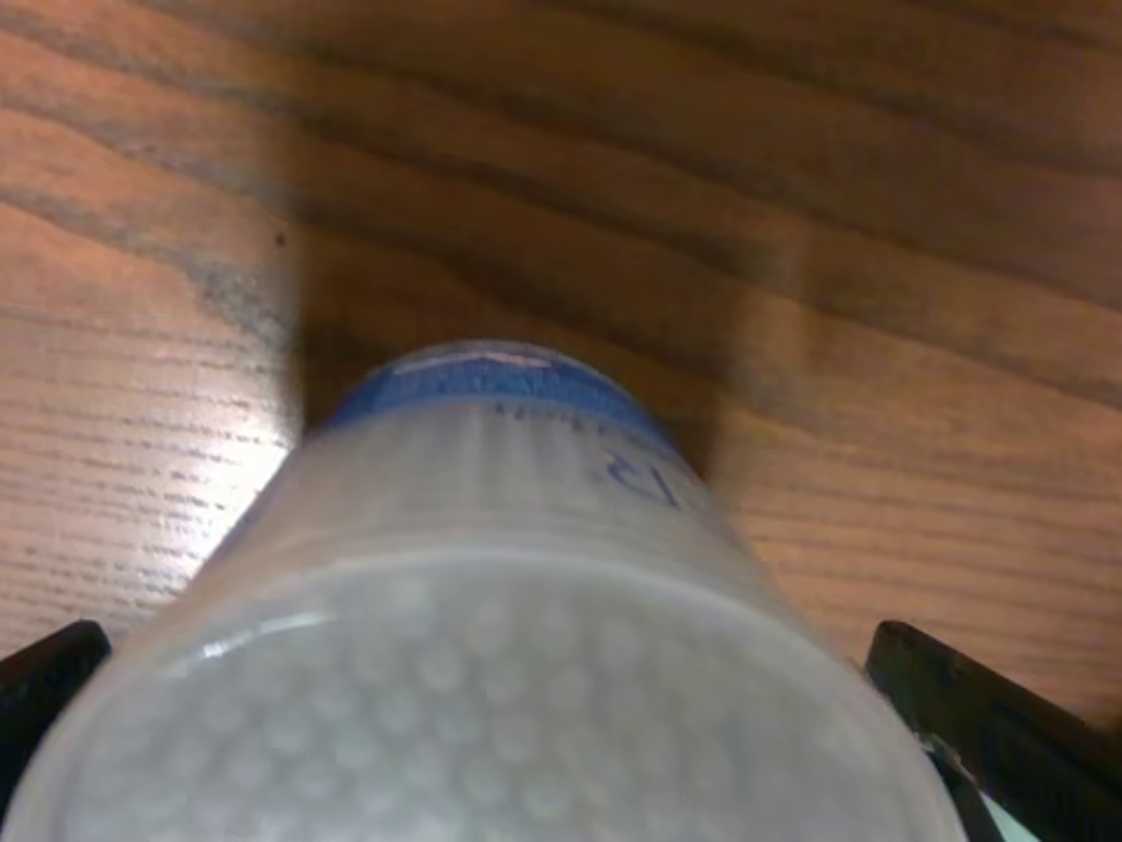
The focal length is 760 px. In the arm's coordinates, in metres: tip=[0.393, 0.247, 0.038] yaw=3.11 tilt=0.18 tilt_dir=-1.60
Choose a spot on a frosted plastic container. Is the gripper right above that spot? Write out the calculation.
Frosted plastic container: at (482, 651)
Where the gripper would land: (479, 543)
Offset right in the image ≈ 0.001 m
Offset up in the image ≈ 0.026 m, after correcting for the viewing angle (in raw pixels, the point is below the landing spot)
Image right, in the arm's axes = (cos(yaw), sin(yaw)) = (cos(3.11), sin(3.11)) = (-1.000, 0.032)
Image up, in the arm's axes = (-sin(yaw), cos(yaw)) = (-0.032, -1.000)
Move = offset right · image right + offset up · image up = 0.001 · (-1.000, 0.032) + 0.026 · (-0.032, -1.000) = (-0.002, -0.026) m
Target = tip + move = (0.393, 0.247) + (-0.002, -0.026) = (0.391, 0.221) m
Length of the move = √((-0.002)² + (-0.026)²) = 0.026 m
Lined up (within 0.02 m)? 0.026 ≥ 0.02, so no
